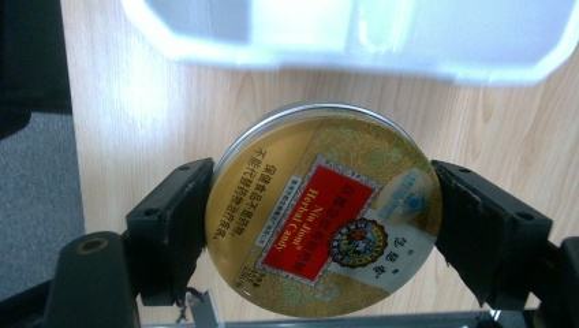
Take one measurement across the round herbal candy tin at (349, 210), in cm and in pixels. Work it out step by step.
Physical size ≈ 6.6 cm
Edges: (206, 210), (440, 210)
Size in pixels = 440 - 206 = 234 px
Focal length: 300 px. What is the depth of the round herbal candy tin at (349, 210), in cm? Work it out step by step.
Depth = focal length · physical size / size in pixels = 300 · 6.6 / 234 = 8.5 cm
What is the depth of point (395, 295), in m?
0.326
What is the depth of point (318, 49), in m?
0.230
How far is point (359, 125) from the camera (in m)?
0.074
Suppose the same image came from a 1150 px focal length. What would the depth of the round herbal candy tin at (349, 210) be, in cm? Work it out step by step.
Depth = focal length · physical size / size in pixels = 1150 · 6.6 / 234 = 32.4 cm
